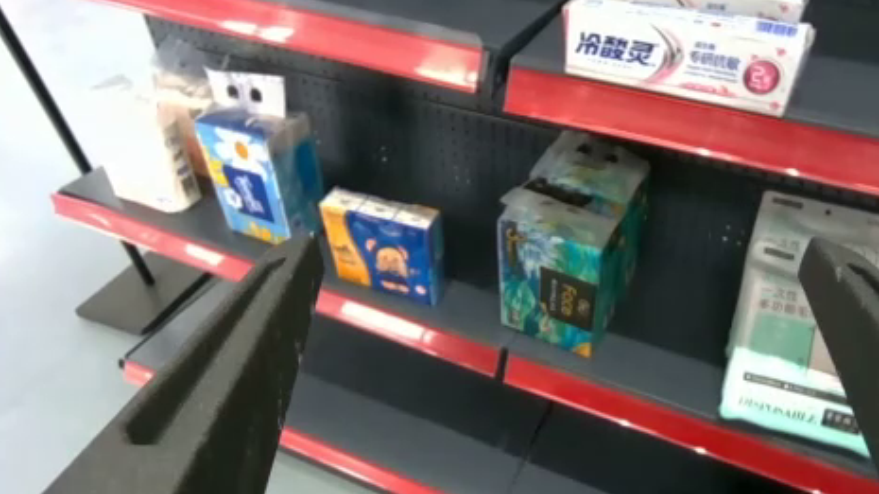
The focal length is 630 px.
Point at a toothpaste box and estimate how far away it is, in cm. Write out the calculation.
Position in the image: (702, 55)
Opposite edges: (565, 39), (798, 70)
Apparent span = √((798 - 565)² + (70 - 39)²) = 235 px
Actual span ≈ 18.4 cm
Distance = focal length × actual span / apparent span = 630 × 18.4 / 235 = 49.3 cm
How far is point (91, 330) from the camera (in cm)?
146.4
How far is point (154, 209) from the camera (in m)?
1.01
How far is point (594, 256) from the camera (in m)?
0.69
